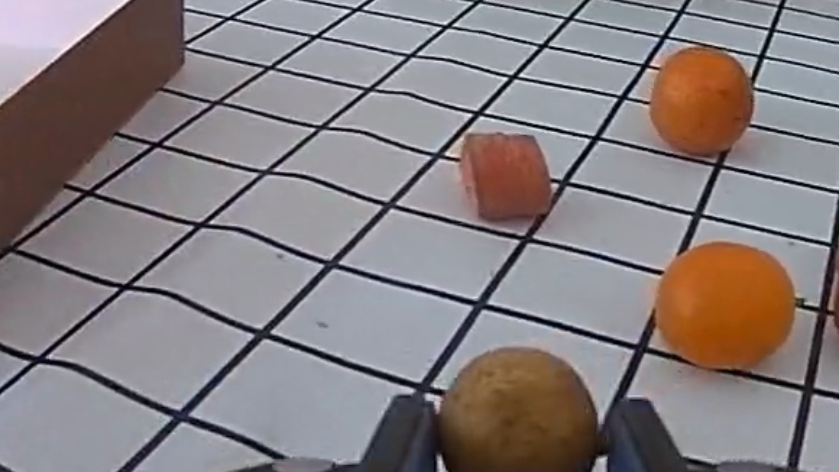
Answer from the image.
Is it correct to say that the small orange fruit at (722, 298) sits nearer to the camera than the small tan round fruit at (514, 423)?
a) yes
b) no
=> b
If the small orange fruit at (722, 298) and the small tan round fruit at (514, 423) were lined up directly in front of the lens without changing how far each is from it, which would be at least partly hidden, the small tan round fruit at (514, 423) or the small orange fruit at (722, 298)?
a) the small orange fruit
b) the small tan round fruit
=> a
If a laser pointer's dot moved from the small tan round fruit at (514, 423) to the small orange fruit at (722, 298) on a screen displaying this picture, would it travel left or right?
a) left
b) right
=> b
